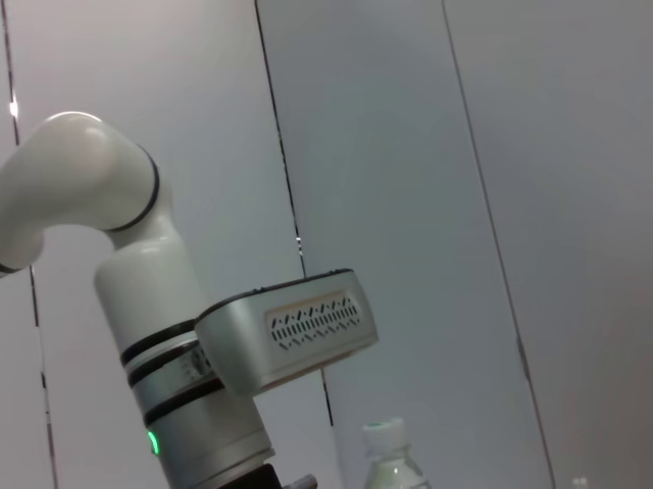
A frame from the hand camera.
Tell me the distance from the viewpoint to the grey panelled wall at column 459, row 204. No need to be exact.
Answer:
0.76 meters.
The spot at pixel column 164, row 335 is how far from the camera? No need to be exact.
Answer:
0.39 meters.
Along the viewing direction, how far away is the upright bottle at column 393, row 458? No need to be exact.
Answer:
0.42 meters.
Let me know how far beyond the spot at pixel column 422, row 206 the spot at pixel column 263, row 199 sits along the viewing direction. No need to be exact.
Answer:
0.24 meters.
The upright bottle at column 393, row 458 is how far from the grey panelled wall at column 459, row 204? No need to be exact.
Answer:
0.40 meters.
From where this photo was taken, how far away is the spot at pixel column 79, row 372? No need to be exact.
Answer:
0.84 meters.
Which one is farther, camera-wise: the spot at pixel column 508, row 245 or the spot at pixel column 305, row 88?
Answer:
The spot at pixel column 305, row 88.
